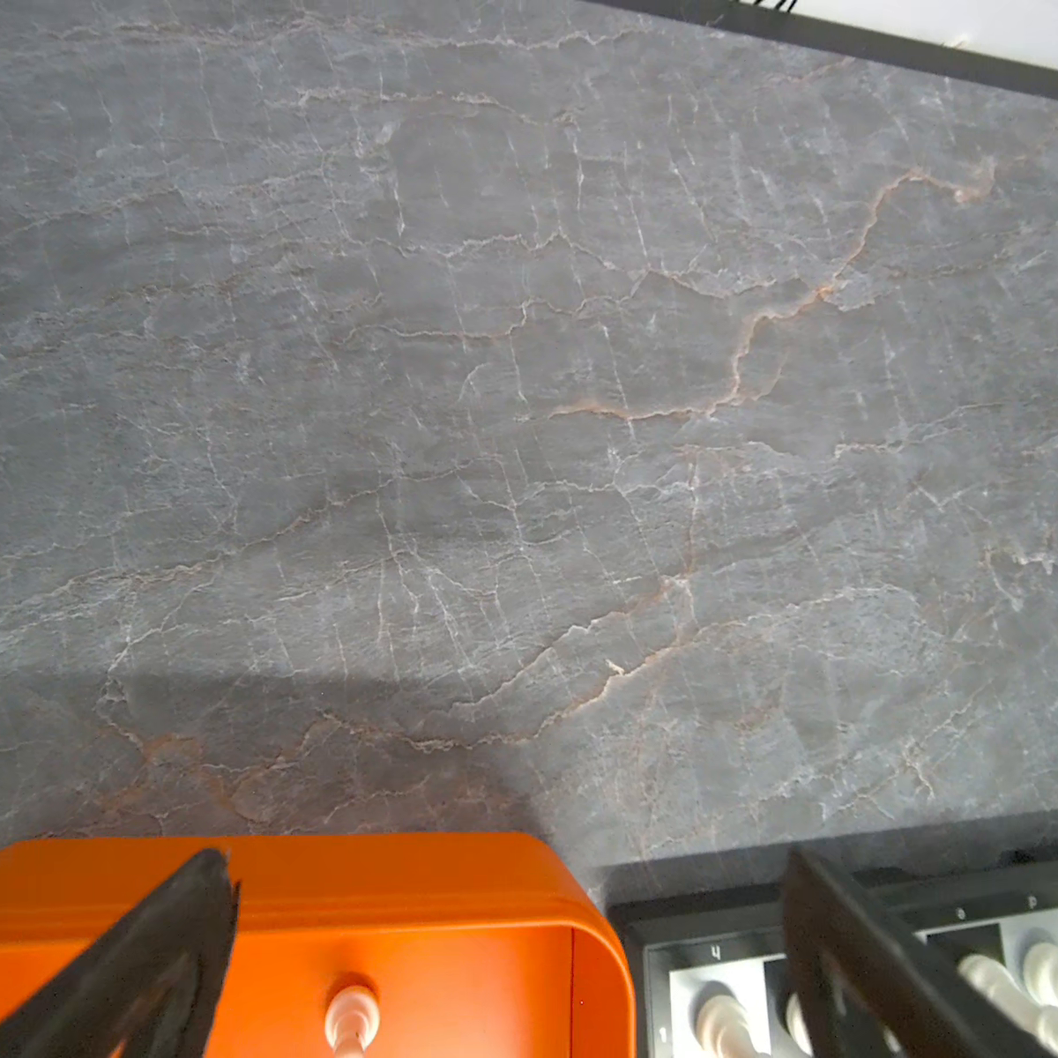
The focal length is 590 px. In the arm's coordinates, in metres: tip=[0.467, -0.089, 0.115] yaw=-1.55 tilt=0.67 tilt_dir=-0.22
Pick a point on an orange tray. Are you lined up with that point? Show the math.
Orange tray: at (454, 920)
Where the gripper would land if it went straight down: (444, 763)
Gap right in the picture ≈ -0.002 m
Gap up in the picture ≈ -0.023 m
Picture right, in the arm's axes = (cos(yaw), sin(yaw)) = (cos(-1.55), sin(-1.55)) = (0.021, -1.000)
Picture up, in the arm's axes = (-sin(yaw), cos(yaw)) = (1.000, 0.021)
Move = gap right × picture right + gap up × picture up = -0.002 × (0.021, -1.000) + (-0.023) × (1.000, 0.021) = (-0.023, 0.002) m
Goal = tip + move = (0.467, -0.089) + (-0.023, 0.002) = (0.444, -0.087) m
Length of the move = √((-0.023)² + 0.002²) = 0.023 m
Lined up (within 0.02 m)? 0.023 ≥ 0.02, so no
